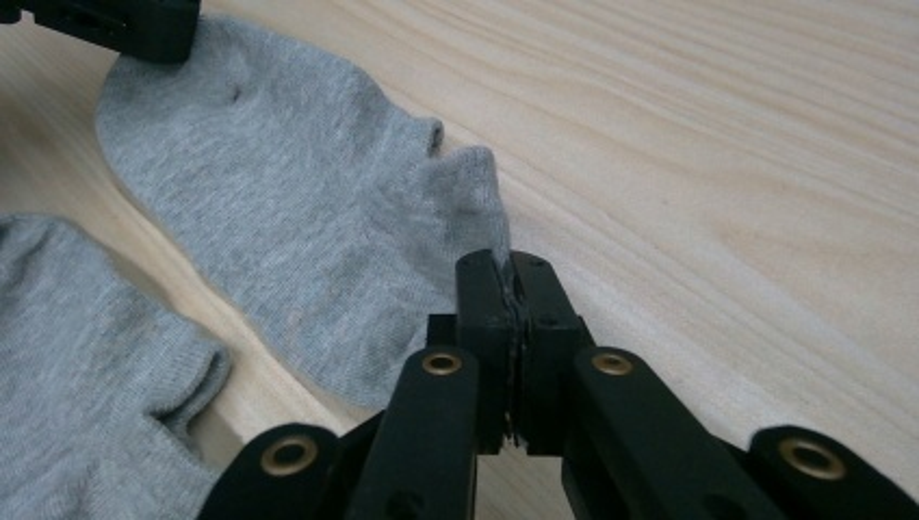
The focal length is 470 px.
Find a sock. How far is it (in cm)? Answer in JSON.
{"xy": [295, 180], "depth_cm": 14.5}
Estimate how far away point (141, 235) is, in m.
0.148
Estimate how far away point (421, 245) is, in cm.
11.4
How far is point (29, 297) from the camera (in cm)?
13.8
